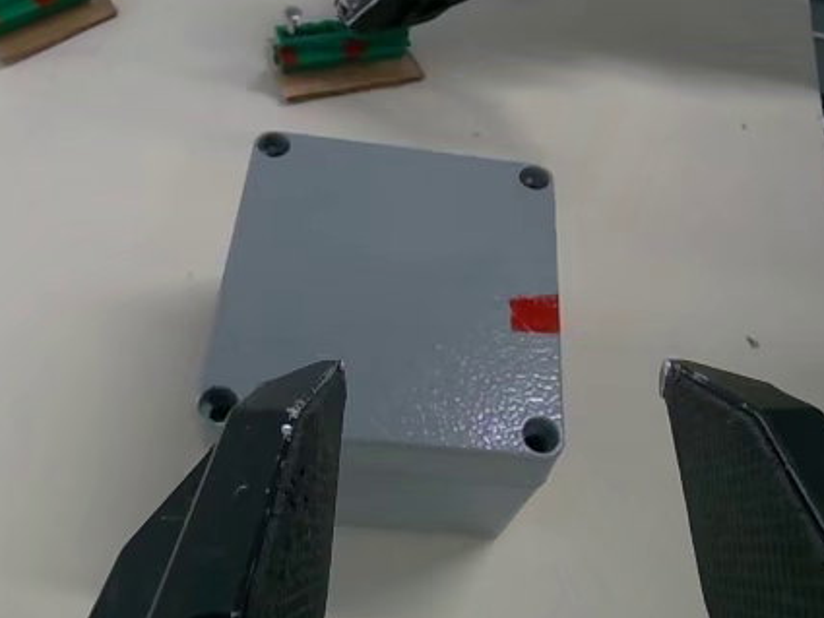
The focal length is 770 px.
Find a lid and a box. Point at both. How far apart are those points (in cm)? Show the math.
Lid: at (375, 260), depth ≈ 16.6 cm
Box: at (394, 316), depth ≈ 16.0 cm
Difference across the image ≈ 1.3 cm
Depth difference = 16.6 − 16.0 = 0.6 cm
Distance = √(difference across the image² + depth difference²) = √(1.3² + 0.6²) = 1.4 cm
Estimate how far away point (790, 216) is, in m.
0.27
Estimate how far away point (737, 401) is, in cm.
7.8
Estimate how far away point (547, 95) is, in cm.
28.1
